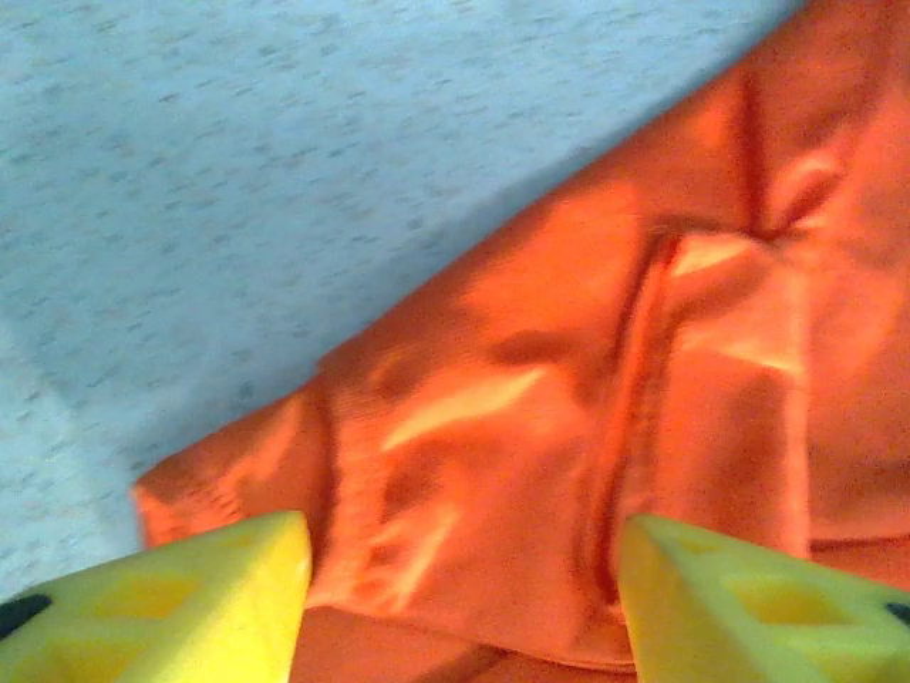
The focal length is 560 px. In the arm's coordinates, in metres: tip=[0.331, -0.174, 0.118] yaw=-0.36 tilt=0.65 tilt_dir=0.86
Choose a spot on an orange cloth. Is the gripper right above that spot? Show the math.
Orange cloth: pixel (674, 342)
Going straight down, the gripper lands at: (396, 485)
Gap right in the picture ≈ 0.105 m
Gap up in the picture ≈ 0.049 m
Picture right, in the arm's axes = (cos(yaw), sin(yaw)) = (cos(-0.36), sin(-0.36)) = (0.936, -0.352)
Picture up, in the arm's axes = (-sin(yaw), cos(yaw)) = (0.352, 0.936)
Move = gap right · picture right + gap up · picture up = 0.105 · (0.936, -0.352) + 0.049 · (0.352, 0.936) = (0.116, 0.009) m
Target = tip + move = (0.331, -0.174) + (0.116, 0.009) = (0.447, -0.165) m
Length of the move = √(0.116² + 0.009²) = 0.116 m
Lined up (within 0.02 m)? 0.116 ≥ 0.02, so no
